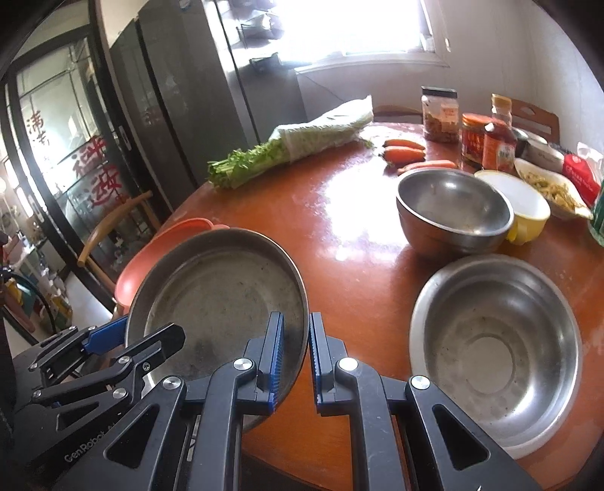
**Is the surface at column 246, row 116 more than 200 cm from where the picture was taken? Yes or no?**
no

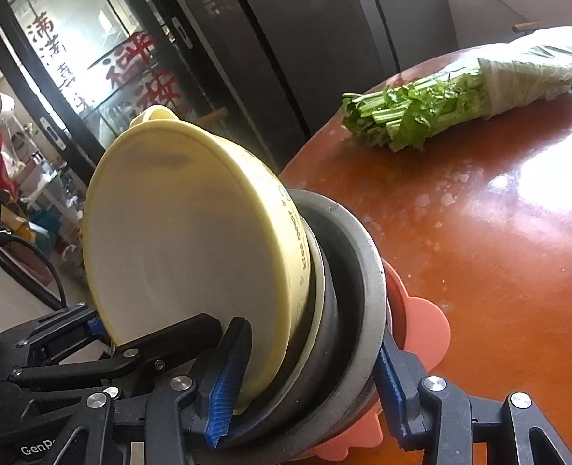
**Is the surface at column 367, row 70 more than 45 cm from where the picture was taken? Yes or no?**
yes

